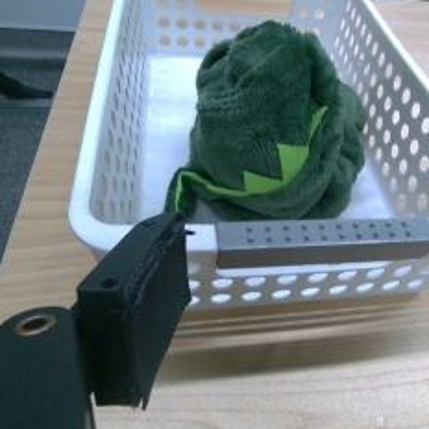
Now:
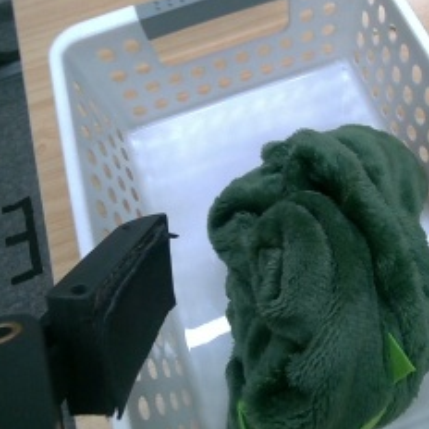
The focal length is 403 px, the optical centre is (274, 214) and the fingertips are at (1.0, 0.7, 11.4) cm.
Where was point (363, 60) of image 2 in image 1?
[341, 43]
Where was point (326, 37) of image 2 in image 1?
[318, 20]
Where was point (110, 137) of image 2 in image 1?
[137, 54]
